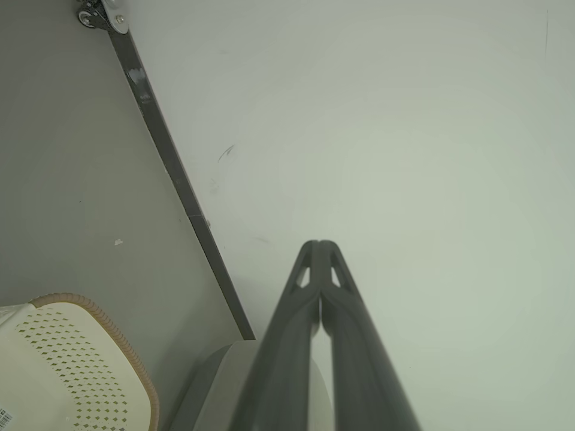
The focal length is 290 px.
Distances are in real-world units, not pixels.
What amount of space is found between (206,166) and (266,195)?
162 millimetres

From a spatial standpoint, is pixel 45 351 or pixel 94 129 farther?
pixel 94 129

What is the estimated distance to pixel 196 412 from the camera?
0.649 meters

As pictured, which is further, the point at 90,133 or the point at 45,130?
the point at 90,133

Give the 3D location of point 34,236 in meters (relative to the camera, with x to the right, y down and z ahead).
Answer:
(-0.376, 0.031, 0.469)

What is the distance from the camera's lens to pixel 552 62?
0.482 meters

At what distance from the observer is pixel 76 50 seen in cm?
55.7

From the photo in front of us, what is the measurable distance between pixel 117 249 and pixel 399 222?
63.4 centimetres

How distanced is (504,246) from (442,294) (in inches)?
8.76

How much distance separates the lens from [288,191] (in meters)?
0.747

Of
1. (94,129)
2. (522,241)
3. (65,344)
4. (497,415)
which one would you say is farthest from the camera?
(497,415)

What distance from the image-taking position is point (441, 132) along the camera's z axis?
60.0 cm

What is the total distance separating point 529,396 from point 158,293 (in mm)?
1299

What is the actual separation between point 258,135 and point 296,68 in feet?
0.561

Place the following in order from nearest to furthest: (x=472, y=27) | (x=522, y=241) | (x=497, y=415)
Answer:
(x=472, y=27), (x=522, y=241), (x=497, y=415)

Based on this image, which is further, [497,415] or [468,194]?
[497,415]

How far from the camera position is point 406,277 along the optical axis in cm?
81.1

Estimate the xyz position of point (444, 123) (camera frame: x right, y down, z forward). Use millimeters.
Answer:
(339, -198, 589)

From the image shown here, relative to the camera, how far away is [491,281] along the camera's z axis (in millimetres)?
750

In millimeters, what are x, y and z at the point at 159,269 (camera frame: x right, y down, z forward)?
(-292, 126, 715)

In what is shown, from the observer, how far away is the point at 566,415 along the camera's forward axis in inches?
37.52

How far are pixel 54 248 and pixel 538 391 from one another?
1.467 meters

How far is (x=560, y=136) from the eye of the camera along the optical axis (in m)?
0.540
